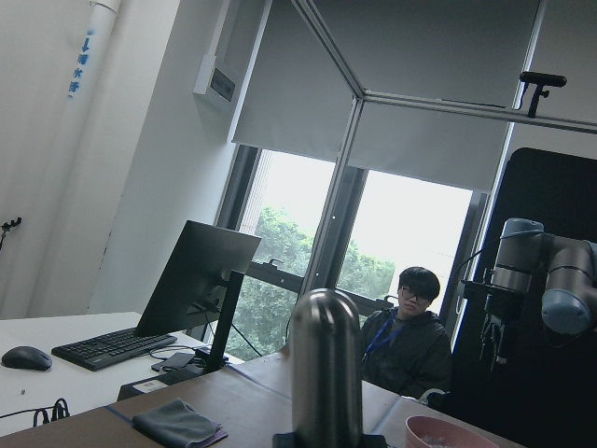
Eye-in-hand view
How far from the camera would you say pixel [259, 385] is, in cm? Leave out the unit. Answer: 108.8
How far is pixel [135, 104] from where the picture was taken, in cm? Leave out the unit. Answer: 228.6
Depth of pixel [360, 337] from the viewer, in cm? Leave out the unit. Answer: 15.4
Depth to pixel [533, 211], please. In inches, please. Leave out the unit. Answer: 85.5
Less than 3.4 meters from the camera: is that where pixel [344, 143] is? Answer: yes
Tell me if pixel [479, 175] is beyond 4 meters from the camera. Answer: no
